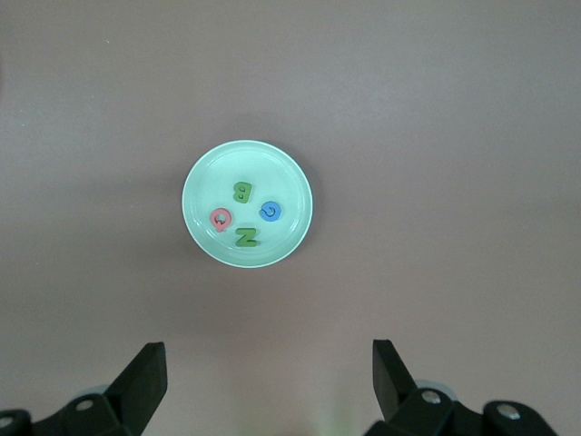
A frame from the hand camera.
Input: the depth at the surface at (461, 327), in inches? No need to be exact.
Output: 24 inches
Input: camera to the surface at (329, 421) distance pls
Use inches. No need to be exact.
Output: 26 inches
Input: For this image, is the camera closer to the surface at (26, 379) or not, when compared with the mint green plate at (205, 173)? Yes or no?
Output: No
Input: Find the distance between the mint green plate at (205, 173) and the surface at (322, 286). Use inches. No need to be exact.
Output: 10 inches
